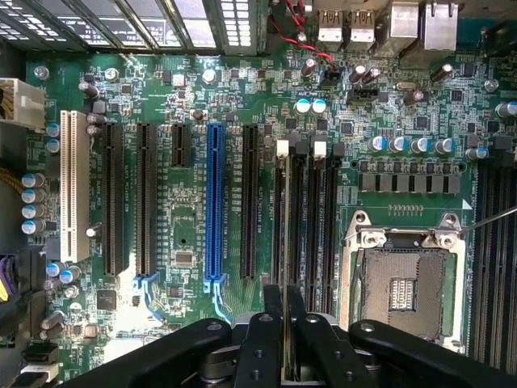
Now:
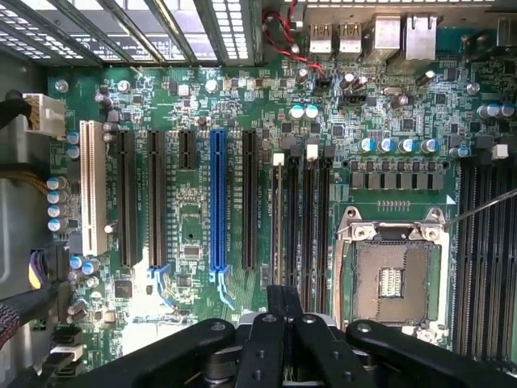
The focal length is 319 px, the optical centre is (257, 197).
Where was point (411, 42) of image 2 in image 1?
[430, 31]
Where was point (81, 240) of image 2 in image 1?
[59, 244]
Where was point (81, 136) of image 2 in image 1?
[61, 127]
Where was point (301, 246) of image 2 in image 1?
[305, 254]
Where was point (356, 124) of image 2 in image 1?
[366, 121]
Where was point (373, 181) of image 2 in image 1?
[384, 183]
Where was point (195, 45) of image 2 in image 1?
[193, 32]
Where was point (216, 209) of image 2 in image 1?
[212, 211]
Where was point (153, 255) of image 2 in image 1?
[140, 262]
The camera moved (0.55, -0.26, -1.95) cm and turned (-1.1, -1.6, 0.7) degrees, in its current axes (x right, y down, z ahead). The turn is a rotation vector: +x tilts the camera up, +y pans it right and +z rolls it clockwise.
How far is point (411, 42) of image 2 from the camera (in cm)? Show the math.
Same point in image 1: (430, 31)
Lens distortion: small
With the camera's turn undone = (430, 31) rotated by (1.1, 1.6, -0.7) degrees = (441, 18)
Shift in x = 441 − 411 = 30 px
Pixels from centre = 441 − 257 = 184 px
Depth = (focal length × move right − pixels from centre × move ahead) ÷ shift = (319 × 0.55 − 184 × (-1.95)) ÷ 30 = (175.45 − (-358.8)) ÷ 30 = 534.25 ÷ 30 = 17.8 cm
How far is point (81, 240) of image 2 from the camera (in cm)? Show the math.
Same point in image 1: (59, 244)
Lens distortion: small
With the camera's turn undone = (59, 244) rotated by (1.1, 1.6, -0.7) degrees = (72, 239)
Shift in x = 72 − 81 = -9 px, too small to triangulate
Estimated depth ≈ 21.2 cm
